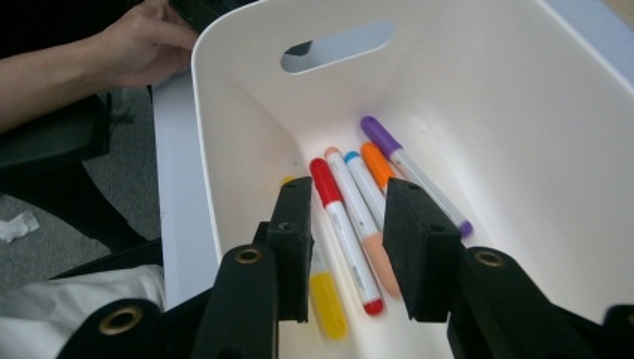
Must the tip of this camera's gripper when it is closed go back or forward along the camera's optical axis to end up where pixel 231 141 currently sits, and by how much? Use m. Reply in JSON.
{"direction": "forward", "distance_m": 0.081}

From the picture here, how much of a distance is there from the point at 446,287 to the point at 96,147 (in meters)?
0.36

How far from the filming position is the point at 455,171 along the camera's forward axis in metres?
0.28

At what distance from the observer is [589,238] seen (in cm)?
18.3

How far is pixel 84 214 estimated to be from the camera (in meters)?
0.45

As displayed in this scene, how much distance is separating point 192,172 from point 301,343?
0.19 meters

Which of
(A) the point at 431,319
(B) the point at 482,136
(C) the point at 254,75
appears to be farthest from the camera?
(B) the point at 482,136

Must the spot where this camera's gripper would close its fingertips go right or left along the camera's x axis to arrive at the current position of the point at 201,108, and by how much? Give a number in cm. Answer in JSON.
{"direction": "left", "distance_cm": 6.5}

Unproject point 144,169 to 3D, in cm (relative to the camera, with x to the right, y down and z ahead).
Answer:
(-61.3, -3.5, 115.0)

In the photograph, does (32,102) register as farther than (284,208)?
Yes

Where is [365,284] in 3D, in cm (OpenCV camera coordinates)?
(3.5, 7.6, 23.3)

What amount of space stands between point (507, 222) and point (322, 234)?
143 millimetres

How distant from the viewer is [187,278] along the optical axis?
272 mm

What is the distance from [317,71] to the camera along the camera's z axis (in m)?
0.24

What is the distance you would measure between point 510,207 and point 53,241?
1.30 metres

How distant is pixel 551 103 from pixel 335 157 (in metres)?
0.16

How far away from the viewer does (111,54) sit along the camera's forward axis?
29.1 cm

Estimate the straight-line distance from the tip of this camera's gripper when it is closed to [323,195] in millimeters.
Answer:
158

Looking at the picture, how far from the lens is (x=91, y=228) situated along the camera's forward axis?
48.0 centimetres

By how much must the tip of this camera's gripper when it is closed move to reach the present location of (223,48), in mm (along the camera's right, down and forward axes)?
(-65, -85, 83)

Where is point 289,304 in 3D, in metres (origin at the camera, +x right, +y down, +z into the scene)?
(-0.007, 0.030, 0.077)

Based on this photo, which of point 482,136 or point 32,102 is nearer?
point 482,136

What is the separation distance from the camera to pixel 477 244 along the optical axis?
251 mm

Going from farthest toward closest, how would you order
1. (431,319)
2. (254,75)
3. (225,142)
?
(254,75)
(225,142)
(431,319)

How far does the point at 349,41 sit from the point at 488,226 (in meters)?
0.25

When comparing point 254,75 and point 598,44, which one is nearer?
point 254,75

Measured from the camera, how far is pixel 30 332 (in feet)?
0.99
